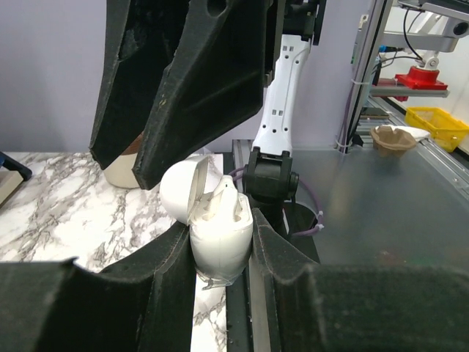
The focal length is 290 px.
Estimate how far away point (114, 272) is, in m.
0.07
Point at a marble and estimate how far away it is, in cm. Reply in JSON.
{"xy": [64, 214], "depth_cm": 53.9}
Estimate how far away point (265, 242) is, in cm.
9.4
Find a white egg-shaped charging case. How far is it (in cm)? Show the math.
Position in the image: (218, 215)
Endpoints: (183, 160), (241, 272)
Span in pixels = sqrt((241 - 183)**2 + (272 - 160)**2) = 126 px
Physical span ~ 4.9 cm
Depth = focal length * physical span / span in pixels = 290 * 4.9 / 126 = 11.3 cm
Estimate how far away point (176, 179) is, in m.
0.11
